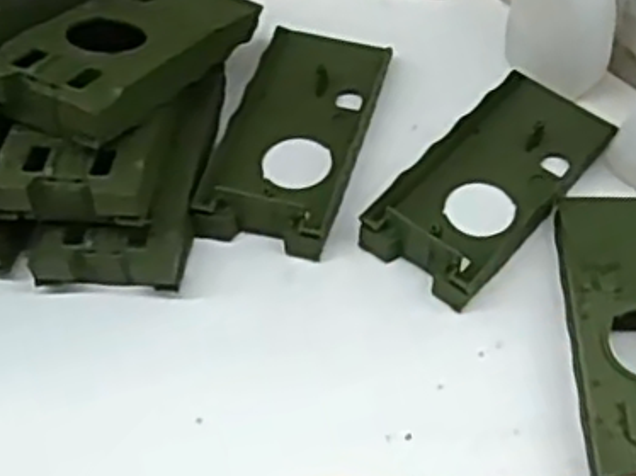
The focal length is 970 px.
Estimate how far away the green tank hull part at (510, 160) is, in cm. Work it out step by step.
Opposite edges: (550, 89), (385, 261)
Actual span ≈ 8.7 cm
Span in pixels = √((550 - 385)² + (261 - 89)²) = 238 px
Distance = focal length × actual span / span in pixels = 970 × 8.7 / 238 = 35.5 cm
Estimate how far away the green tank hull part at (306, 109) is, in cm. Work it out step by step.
Opposite edges: (312, 33), (231, 239)
Actual span ≈ 8.3 cm
Span in pixels = √((312 - 231)² + (239 - 33)²) = 221 px
Distance = focal length × actual span / span in pixels = 970 × 8.3 / 221 = 36.4 cm
